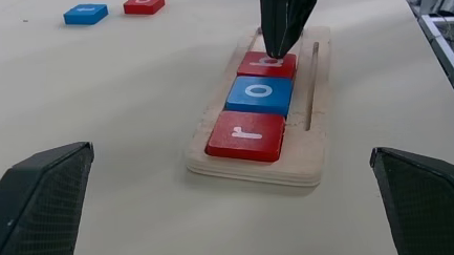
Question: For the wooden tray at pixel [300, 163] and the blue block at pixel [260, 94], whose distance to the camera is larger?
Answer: the blue block

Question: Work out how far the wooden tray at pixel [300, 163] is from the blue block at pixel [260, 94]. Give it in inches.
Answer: 1.9in

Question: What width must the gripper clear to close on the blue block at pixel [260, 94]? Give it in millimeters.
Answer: 29mm

